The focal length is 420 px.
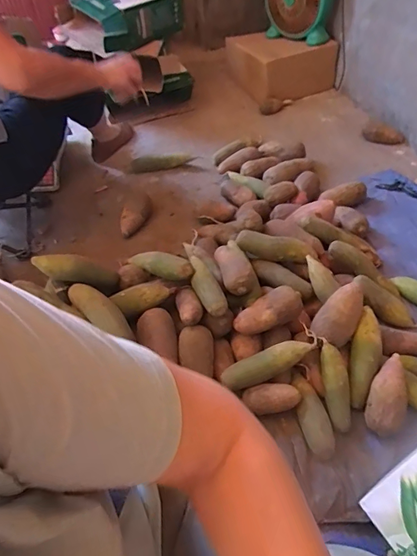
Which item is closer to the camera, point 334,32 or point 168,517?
point 168,517

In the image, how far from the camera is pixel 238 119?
160.5 cm

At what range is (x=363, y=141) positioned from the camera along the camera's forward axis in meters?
1.474

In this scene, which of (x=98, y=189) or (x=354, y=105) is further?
(x=354, y=105)

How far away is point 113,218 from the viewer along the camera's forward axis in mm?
1260

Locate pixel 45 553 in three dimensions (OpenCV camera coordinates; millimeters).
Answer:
(-80, 134, 204)

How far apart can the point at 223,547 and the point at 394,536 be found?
52.3cm

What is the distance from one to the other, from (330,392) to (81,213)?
886mm

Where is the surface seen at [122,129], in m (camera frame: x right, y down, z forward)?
(-0.301, -0.520, 1.480)

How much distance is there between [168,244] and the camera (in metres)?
1.239

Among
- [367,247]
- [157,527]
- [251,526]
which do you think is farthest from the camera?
[367,247]

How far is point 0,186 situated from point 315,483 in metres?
0.950

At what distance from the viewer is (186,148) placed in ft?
5.030

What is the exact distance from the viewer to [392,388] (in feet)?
2.652

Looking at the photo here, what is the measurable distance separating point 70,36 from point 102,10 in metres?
0.204

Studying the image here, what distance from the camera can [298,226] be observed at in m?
1.056

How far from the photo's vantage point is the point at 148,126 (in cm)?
154.8

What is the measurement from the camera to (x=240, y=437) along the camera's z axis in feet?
0.914

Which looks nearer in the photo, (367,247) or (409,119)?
(367,247)

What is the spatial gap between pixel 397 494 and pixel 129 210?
3.167ft

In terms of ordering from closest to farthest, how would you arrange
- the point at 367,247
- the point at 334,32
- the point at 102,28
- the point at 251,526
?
the point at 251,526
the point at 367,247
the point at 102,28
the point at 334,32

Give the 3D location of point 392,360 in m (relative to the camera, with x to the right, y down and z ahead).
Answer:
(0.372, 0.166, 0.839)

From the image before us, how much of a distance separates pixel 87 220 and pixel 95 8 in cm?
61.6
